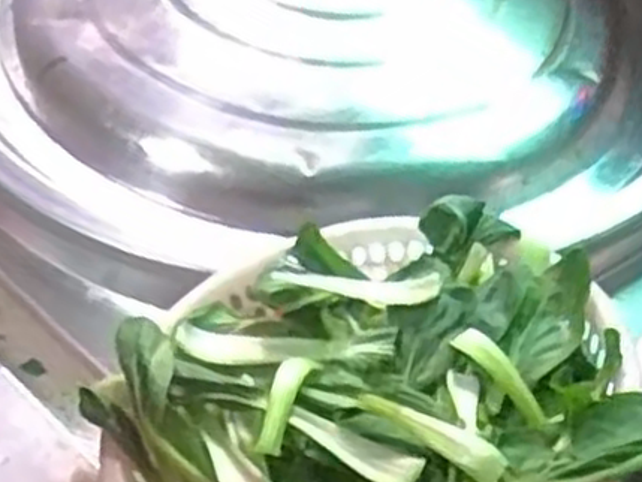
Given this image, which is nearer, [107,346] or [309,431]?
[309,431]

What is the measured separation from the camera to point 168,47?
0.880 meters

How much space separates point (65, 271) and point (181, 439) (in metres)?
0.277

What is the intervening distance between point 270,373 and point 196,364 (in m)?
0.044

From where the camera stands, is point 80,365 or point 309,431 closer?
point 309,431

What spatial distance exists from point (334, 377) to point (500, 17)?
0.536 m

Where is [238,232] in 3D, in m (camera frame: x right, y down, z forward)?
(-0.065, -0.006, 0.801)

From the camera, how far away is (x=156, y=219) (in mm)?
820

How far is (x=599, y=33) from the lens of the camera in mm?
990

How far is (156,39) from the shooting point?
0.892 meters

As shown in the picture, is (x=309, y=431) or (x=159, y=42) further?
(x=159, y=42)

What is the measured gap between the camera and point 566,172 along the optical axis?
0.903m

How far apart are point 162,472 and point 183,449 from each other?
0.018 meters

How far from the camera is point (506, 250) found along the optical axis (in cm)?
65.7

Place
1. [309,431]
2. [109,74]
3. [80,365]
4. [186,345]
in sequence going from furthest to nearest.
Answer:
[109,74], [80,365], [186,345], [309,431]

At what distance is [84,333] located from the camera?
0.772 metres

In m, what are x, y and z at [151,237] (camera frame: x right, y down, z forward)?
(-0.138, -0.003, 0.829)

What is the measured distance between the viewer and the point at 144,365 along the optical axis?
1.910 ft

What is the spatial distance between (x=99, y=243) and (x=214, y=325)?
6.76 inches

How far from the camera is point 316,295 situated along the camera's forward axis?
0.633 m

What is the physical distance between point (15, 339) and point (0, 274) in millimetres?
64

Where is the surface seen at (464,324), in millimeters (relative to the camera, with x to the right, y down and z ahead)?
(86, 50, 599)

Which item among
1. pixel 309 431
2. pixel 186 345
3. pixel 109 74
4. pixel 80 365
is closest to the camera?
pixel 309 431
